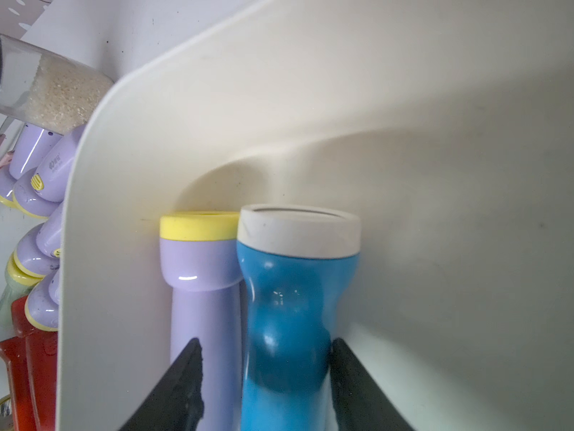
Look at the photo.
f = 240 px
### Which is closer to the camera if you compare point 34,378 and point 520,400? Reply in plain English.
The nearer one is point 520,400.

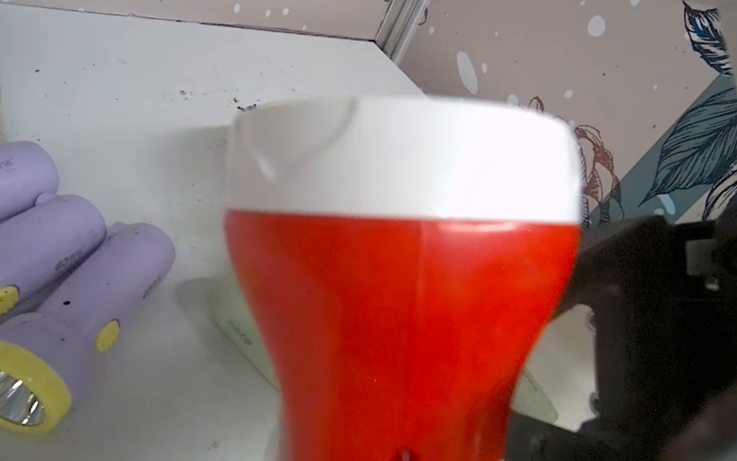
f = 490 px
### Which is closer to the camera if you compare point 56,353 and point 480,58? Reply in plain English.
The nearer one is point 56,353.

